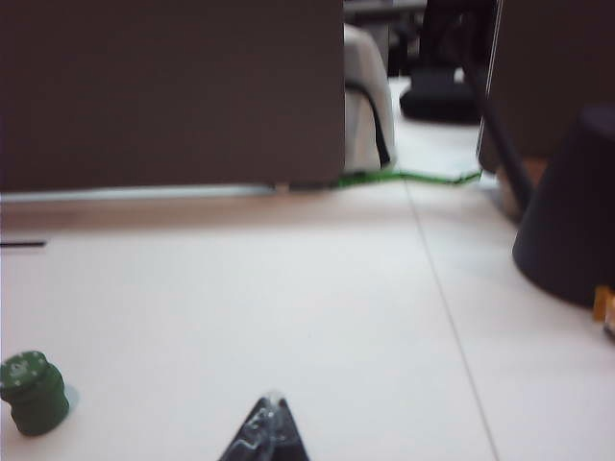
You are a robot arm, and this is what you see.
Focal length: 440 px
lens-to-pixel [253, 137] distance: 644mm
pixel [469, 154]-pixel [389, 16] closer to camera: Pixel [469, 154]
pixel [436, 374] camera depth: 394mm
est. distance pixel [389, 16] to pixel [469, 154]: 2851mm
